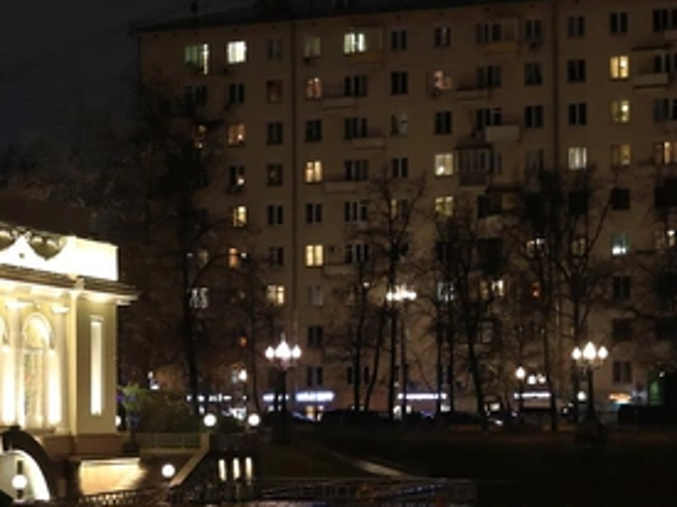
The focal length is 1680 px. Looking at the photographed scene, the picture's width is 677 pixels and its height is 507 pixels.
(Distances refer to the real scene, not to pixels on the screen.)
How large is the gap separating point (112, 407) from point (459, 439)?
19359 millimetres

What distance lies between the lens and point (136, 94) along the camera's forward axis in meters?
79.3

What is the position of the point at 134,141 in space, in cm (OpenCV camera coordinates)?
(-944, -515, 7765)

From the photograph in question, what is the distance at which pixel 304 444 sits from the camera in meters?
69.6

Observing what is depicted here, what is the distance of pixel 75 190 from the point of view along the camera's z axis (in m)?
78.2

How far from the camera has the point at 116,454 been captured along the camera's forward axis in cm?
5718

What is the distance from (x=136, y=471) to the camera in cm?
5581

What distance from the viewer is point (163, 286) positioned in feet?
249

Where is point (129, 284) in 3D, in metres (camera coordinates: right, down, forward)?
(-8.48, 1.25, 67.76)

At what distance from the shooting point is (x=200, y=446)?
187 feet

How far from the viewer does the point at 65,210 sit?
61.3 meters

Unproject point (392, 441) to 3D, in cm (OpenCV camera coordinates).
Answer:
(245, 854, 7590)

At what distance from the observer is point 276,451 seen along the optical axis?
67310mm

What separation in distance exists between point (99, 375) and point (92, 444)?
14.6ft
